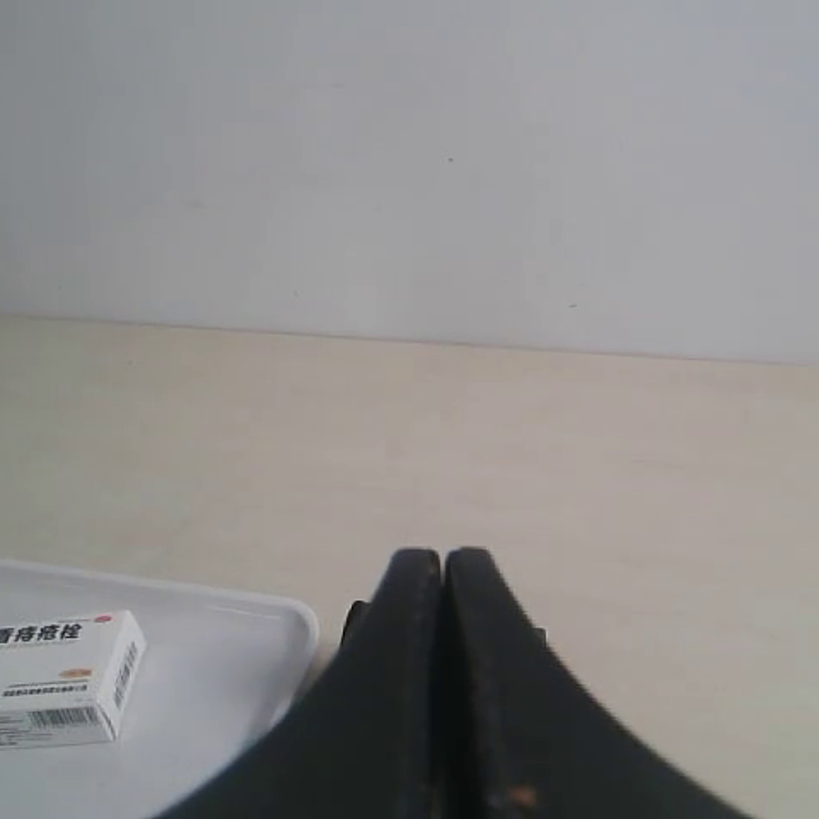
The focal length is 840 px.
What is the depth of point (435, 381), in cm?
68.3
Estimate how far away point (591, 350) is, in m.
0.695
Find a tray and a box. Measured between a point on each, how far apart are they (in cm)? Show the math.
Tray: pixel (227, 656), depth: about 46.5 cm
Box: pixel (23, 681), depth: about 42.3 cm
Gap across the image: about 9.1 cm
Depth gap = 46.5 - 42.3 = 4.2 cm
Straight-line distance = sqrt(gap across the image^2 + depth gap^2) = sqrt(9.1^2 + 4.2^2) = 10.0 cm
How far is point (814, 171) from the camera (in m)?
0.566
